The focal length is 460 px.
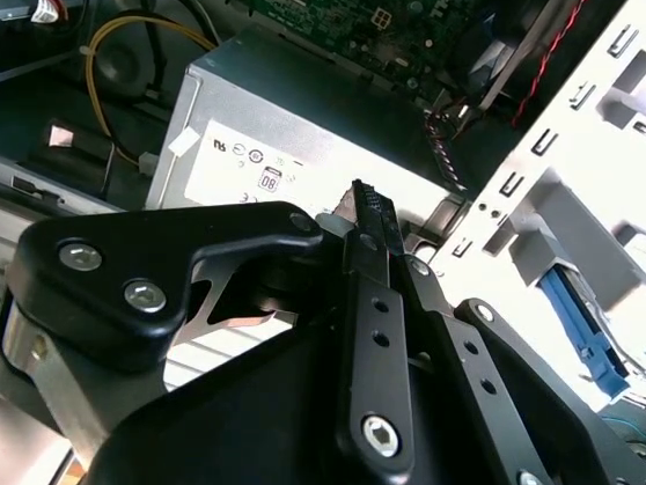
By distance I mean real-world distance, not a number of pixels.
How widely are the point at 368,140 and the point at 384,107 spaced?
0.289 ft

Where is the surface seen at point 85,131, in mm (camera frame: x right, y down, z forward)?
(-113, -53, 218)

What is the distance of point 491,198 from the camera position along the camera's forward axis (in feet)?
0.665

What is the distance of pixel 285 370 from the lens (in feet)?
0.251

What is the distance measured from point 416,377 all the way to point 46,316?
0.211ft

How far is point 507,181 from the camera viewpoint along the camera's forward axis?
7.78 inches

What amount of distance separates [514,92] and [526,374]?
0.449ft

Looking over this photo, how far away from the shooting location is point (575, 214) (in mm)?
341

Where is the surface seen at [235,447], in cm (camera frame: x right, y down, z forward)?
(-1.2, 2.7, 6.1)

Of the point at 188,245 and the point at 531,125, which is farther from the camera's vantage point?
the point at 531,125

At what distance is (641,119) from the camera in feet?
1.046

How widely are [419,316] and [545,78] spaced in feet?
0.443

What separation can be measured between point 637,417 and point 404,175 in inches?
81.45

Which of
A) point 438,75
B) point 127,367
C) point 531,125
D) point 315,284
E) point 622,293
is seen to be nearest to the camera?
point 127,367

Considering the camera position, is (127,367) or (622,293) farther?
(622,293)

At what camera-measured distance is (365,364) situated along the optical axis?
0.242 feet

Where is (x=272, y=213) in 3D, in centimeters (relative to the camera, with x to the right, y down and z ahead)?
(-1.2, -0.7, 10.9)

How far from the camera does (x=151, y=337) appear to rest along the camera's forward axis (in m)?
0.069

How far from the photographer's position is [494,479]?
0.207ft

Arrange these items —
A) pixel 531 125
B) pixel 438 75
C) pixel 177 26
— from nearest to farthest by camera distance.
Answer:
pixel 531 125 < pixel 177 26 < pixel 438 75

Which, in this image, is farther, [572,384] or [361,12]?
[572,384]

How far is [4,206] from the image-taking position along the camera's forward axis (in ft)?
0.724

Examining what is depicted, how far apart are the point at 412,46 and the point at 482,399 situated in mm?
286
